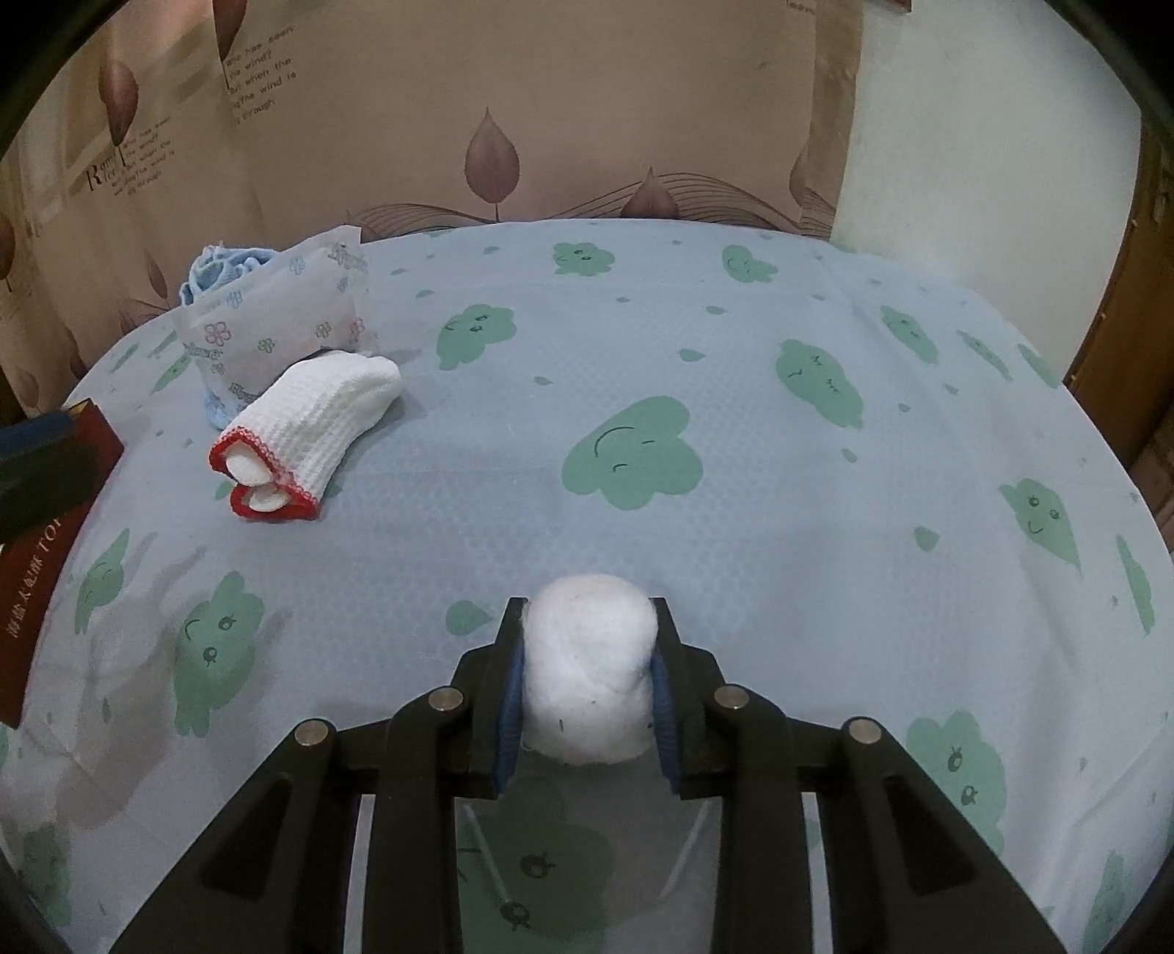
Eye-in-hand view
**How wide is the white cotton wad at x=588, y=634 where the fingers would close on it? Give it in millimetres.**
27 millimetres

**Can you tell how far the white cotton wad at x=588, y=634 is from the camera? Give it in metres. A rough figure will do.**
0.09 metres

